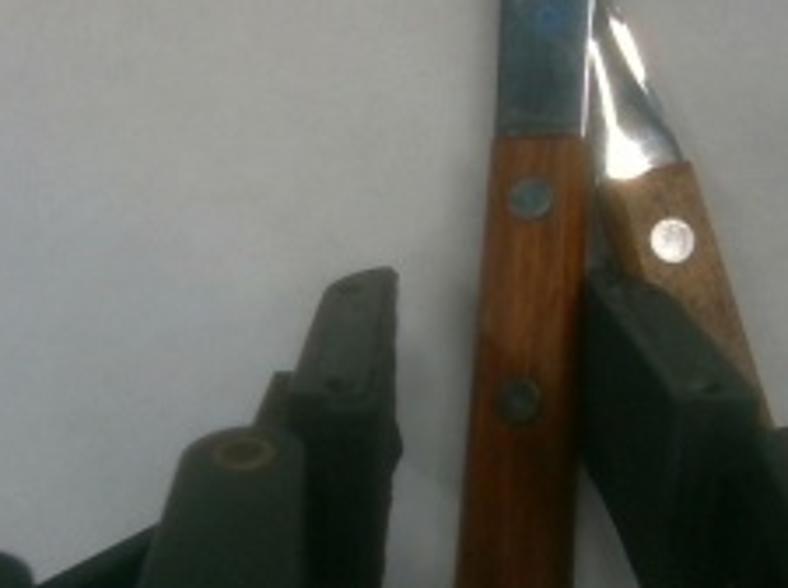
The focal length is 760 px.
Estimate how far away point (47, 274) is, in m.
0.120
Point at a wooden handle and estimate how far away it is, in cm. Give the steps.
Pixel: (516, 547)
Endpoints: (469, 414), (570, 418)
Size in pixels = √((570 - 469)² + (418 - 414)²) = 101 px
Actual size ≈ 1.1 cm
Depth = focal length × actual size / size in pixels = 760 × 1.1 / 101 = 8.3 cm
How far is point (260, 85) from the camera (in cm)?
12.4
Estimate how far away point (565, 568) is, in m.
0.083
